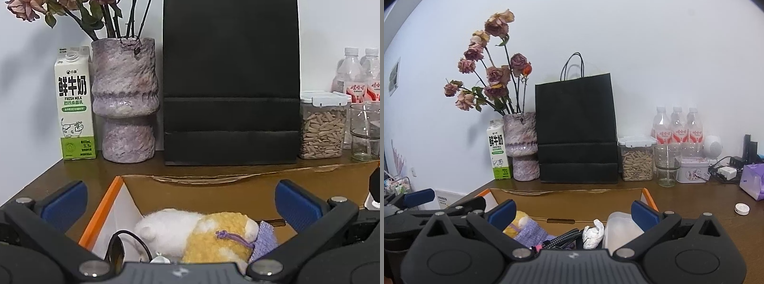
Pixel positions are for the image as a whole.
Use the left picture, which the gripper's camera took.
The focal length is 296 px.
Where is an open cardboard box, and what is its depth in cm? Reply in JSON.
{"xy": [223, 180], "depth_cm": 31.3}
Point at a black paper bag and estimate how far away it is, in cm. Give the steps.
Pixel: (231, 79)
Opposite edges: (163, 58), (299, 55)
Apparent size = sqrt((299 - 163)**2 + (58 - 55)**2) = 136 px
True size ~ 24.5 cm
Distance = focal length * true size / apparent size = 296 * 24.5 / 136 = 53.3 cm
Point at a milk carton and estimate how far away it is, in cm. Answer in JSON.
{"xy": [75, 110], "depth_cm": 56.5}
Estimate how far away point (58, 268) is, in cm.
5.6
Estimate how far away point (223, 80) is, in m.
0.521
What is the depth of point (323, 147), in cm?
52.9
